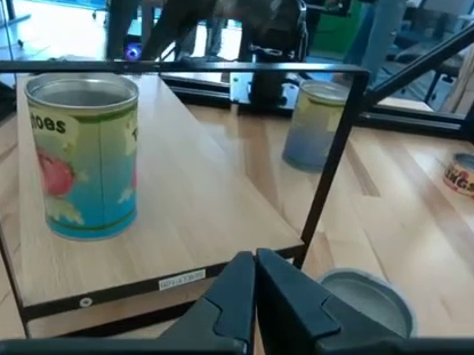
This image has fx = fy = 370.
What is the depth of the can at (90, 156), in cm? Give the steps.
True span ≈ 5.9 cm
Opposite edges: (37, 156), (135, 156)
Span in the image = 135 - 37 = 98 px
Distance = focal length × true span / span in the image = 370 × 5.9 / 98 = 22.3 cm
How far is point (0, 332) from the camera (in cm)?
24.2
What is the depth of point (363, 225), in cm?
39.3
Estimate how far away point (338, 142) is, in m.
0.24
